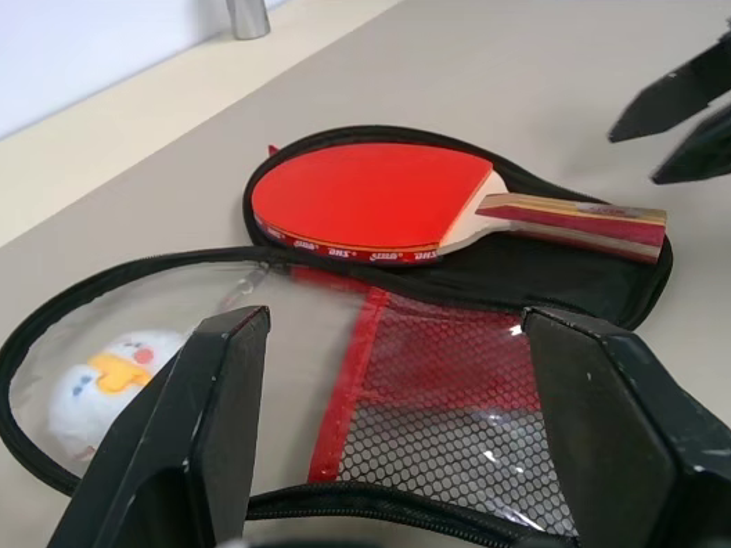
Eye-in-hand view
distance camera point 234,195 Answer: 15.6 in.
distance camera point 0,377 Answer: 9.4 in.
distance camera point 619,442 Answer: 2.7 in.
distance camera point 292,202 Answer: 13.0 in.
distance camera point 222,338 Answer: 3.0 in.
